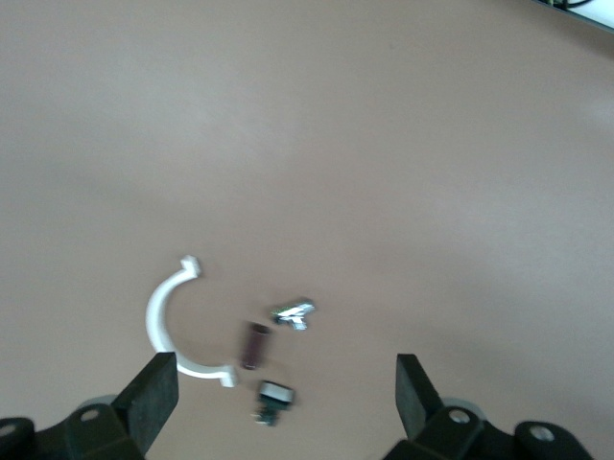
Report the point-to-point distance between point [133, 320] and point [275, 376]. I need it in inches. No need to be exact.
9in

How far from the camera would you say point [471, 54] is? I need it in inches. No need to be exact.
19in

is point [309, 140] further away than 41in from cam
nope

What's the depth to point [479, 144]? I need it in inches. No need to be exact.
20in

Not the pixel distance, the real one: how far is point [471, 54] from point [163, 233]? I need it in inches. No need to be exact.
19in

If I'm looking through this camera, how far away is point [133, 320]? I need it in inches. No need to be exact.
22in

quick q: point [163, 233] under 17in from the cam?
nope

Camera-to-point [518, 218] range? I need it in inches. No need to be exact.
20in

